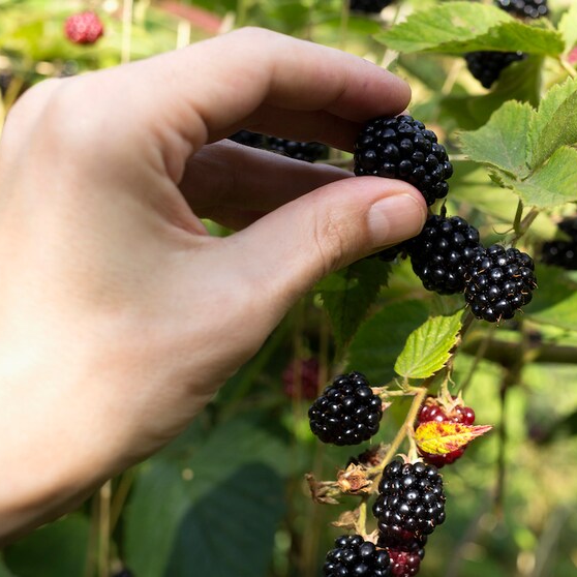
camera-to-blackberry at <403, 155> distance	284 mm.
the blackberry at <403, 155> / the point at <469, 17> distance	61 mm.
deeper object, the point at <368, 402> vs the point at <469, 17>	The point at <469, 17>.
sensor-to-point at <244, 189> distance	324 mm.
